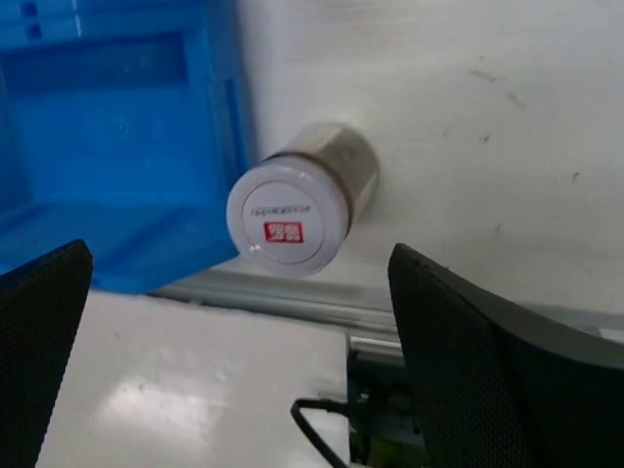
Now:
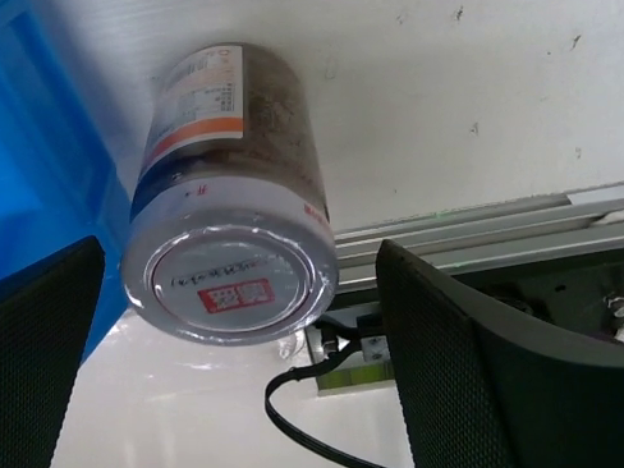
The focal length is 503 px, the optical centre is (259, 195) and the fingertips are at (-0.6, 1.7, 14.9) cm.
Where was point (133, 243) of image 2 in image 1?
[244, 181]
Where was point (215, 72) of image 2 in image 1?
[321, 130]
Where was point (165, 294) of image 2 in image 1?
[246, 219]
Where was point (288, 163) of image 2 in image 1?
[338, 176]
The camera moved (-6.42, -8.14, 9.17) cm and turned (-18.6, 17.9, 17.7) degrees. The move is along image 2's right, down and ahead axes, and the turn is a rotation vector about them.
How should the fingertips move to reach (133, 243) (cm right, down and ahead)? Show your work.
In image 1: (244, 181)
Lens distortion: small
Corrected for the turn = (244, 181) rotated by (18.6, -17.9, -17.7) degrees = (43, 38)
Shift in y = 38 − 243 = -205 px
Pixels from centre = 38 − 195 = -157 px
Depth = (focal length × move down − pixels from centre × move ahead) / shift = (503 × (-8.14) − (-157) × 9.17) / (-205) = (-4094.42 − (-1439.69)) / (-205) = -2654.73 / (-205) = 12.9 cm
Right of the camera = (x − centre x) × depth / focal length = (133 − 259) × 12.9 / 503 = -3.2 cm
Down from the camera = (y − centre y) × depth / focal length = (243 − 195) × 12.9 / 503 = 1.2 cm
From the fingertips = (right, down, depth) − fingertips = (-3.2, 1.2, 12.9) − (-0.6, 1.7, 14.9) = (-2.6, -0.5, -2.0) cm
If I closed now, would that point be between the fingertips? no
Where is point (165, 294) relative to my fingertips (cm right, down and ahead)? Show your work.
In image 1: (246, 219)
Lens distortion: small
Corrected for the turn = (246, 219) rotated by (18.6, -17.9, -17.7) degrees = (62, 79)
Shift in y = 79 − 294 = -215 px
Pixels from centre = 79 − 195 = -116 px
Depth = (focal length × move down − pixels from centre × move ahead) / shift = (503 × (-8.14) − (-116) × 9.17) / (-215) = (-4094.42 − (-1063.72)) / (-215) = -3030.7 / (-215) = 14.1 cm
Right of the camera = (x − centre x) × depth / focal length = (165 − 259) × 14.1 / 503 = -2.6 cm
Down from the camera = (y − centre y) × depth / focal length = (294 − 195) × 14.1 / 503 = 2.8 cm
From the fingertips = (right, down, depth) − fingertips = (-2.6, 2.8, 14.1) − (-0.6, 1.7, 14.9) = (-2.0, 1.1, -0.8) cm
If I closed now, would that point be between the fingertips? maybe
